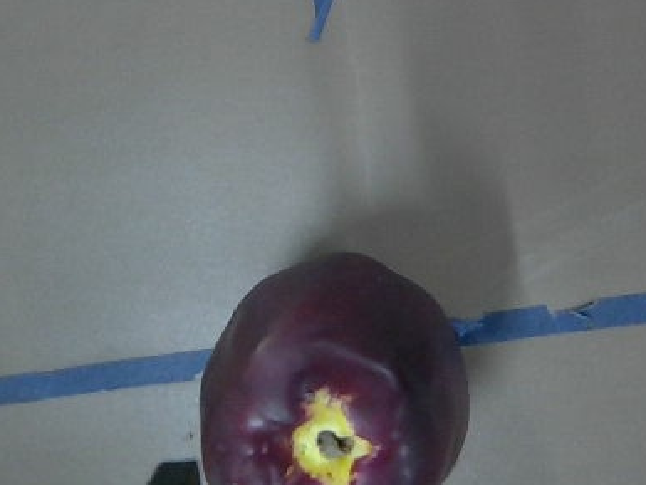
true distance the spot at pixel <252, 458> to the spot at pixel <613, 418>: 11.9cm
farther item, the spot at pixel <353, 470> vs the spot at pixel <509, 108>: the spot at pixel <509, 108>
est. distance the spot at pixel <10, 296> to the spot at pixel <353, 470>: 14.0cm
the spot at pixel <328, 282> depth value: 20.5cm
3D dist the spot at pixel <328, 282> to the spot at pixel <509, 108>: 8.1cm
depth to the spot at pixel <10, 296>: 27.2cm
